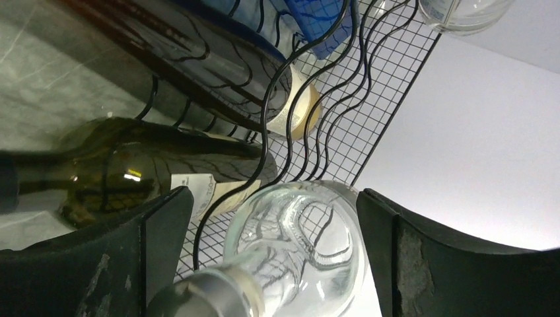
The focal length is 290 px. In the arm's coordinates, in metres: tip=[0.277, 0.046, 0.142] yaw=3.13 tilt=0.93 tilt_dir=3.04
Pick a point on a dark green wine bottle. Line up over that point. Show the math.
Dark green wine bottle: at (123, 160)
Spot straight below the gripper: (119, 87)
Offset right in the picture ~ -0.036 m
Offset up in the picture ~ 0.008 m, ignoring height (the point only appears below the landing spot because of the viewpoint)
Picture right, in the arm's axes = (cos(yaw), sin(yaw)) = (cos(3.13), sin(3.13)) = (-1.000, 0.012)
Picture up, in the arm's axes = (-sin(yaw), cos(yaw)) = (-0.012, -1.000)
Move = offset right * picture right + offset up * picture up = -0.036 * (-1.000, 0.012) + 0.008 * (-0.012, -1.000) = (0.036, -0.008) m
New position = tip + move = (0.277, 0.046) + (0.036, -0.008) = (0.313, 0.038) m
Length of the move = sqrt(0.036**2 + (-0.008)**2) = 0.037 m
Lined up to begin with (within 0.02 m)? 0.037 >= 0.02, so no
